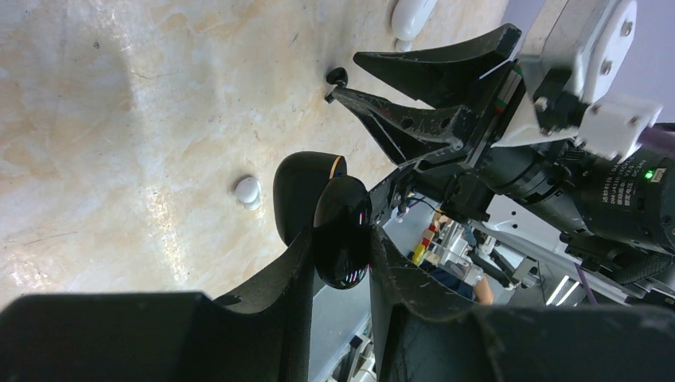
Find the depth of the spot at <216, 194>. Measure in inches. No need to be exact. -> 9 inches
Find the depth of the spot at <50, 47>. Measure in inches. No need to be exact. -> 5 inches
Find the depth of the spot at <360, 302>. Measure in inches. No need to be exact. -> 29 inches
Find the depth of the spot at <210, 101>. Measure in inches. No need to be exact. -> 8 inches
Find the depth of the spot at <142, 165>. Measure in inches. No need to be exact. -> 7 inches
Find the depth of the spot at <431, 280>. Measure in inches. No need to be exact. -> 4 inches
